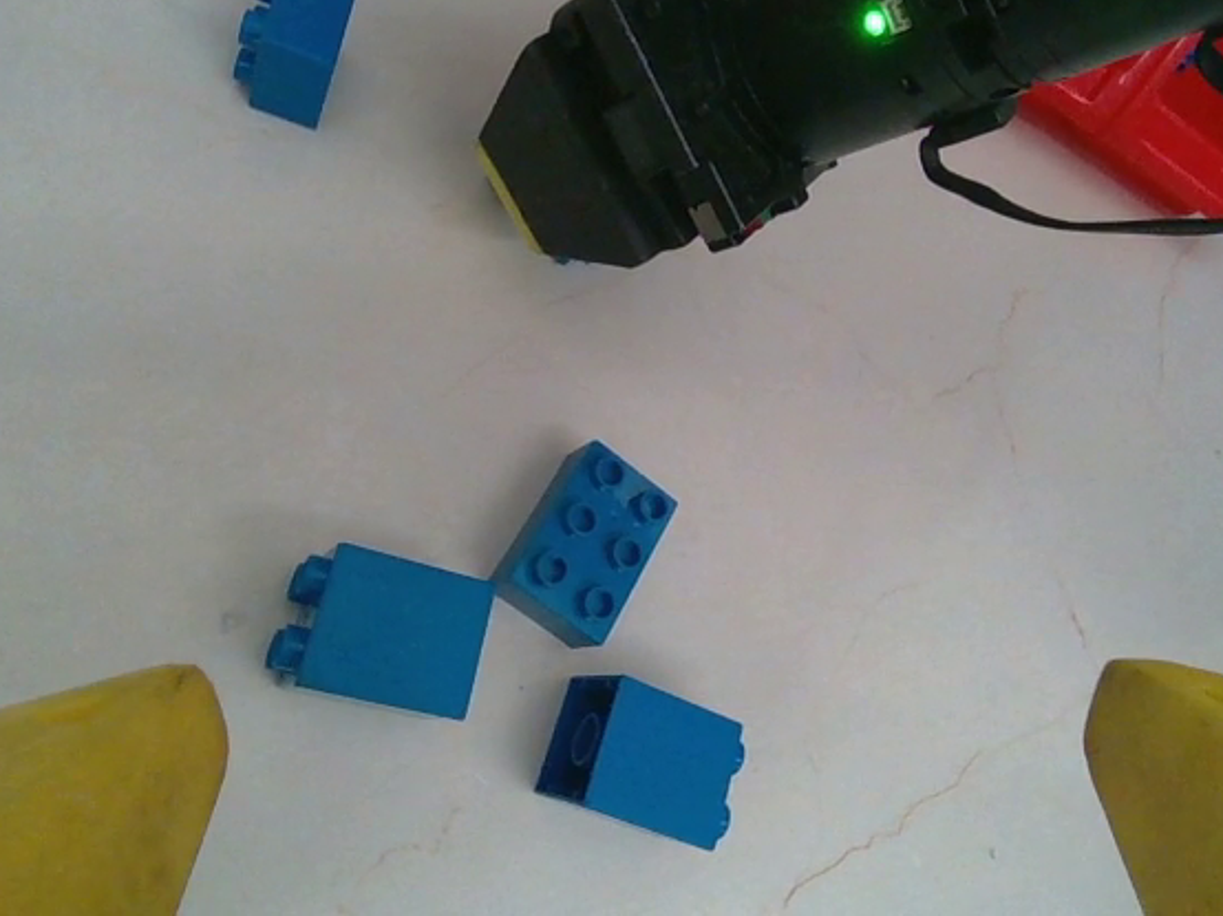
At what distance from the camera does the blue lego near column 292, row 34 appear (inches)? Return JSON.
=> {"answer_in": 8.9}
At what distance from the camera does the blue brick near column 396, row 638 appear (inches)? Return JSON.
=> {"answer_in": 7.6}
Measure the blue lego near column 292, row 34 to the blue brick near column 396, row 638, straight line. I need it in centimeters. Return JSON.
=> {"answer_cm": 15.6}
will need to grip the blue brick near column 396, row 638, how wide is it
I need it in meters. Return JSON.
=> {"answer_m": 0.038}
